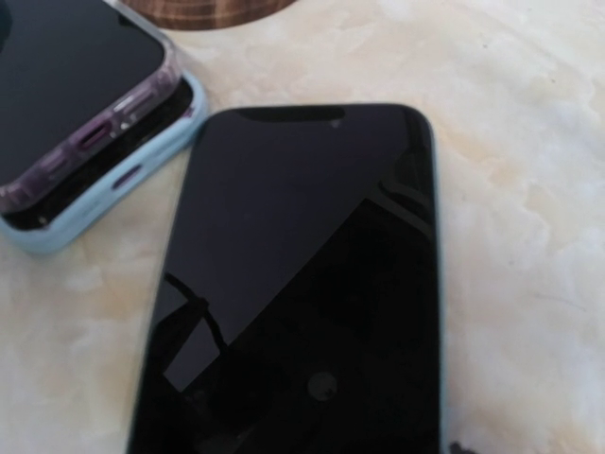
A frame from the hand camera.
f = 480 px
is the table at pixel (529, 142) more distant from the lens than the spot at (426, 218)
Reply YES or NO.

YES.

Of the spot at (245, 71) and the spot at (329, 260), which has the smaller depth?

That would be the spot at (329, 260).

Give me the range from the camera to the phone at pixel (302, 285).

That's 119 millimetres.

does the spot at (95, 410) sit further than 59 millimetres away from the lens
Reply YES or NO.

YES.

Camera distance of the spot at (480, 397)?

About 112 millimetres from the camera.

How far into the scene is the spot at (328, 349), counting from the camera?

The camera is 111 millimetres from the spot at (328, 349).

